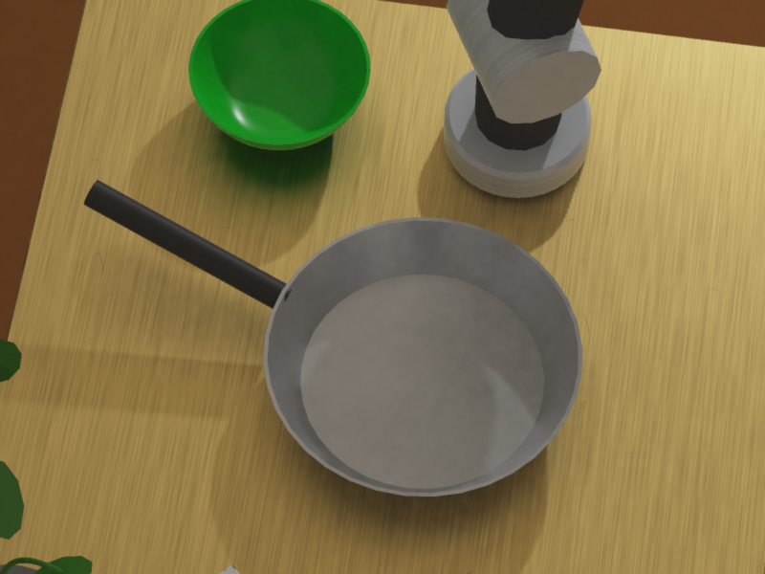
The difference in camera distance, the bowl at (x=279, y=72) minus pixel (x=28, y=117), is -3.4 ft.
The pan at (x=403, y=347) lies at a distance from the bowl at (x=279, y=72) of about 0.9 ft.
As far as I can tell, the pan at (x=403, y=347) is 8.3 ft from the camera.
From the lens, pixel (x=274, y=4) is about 8.7 ft away.
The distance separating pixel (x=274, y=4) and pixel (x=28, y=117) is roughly 3.6 ft.
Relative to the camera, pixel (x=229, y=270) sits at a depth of 8.2 ft.
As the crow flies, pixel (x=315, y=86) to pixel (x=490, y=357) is 0.9 ft.
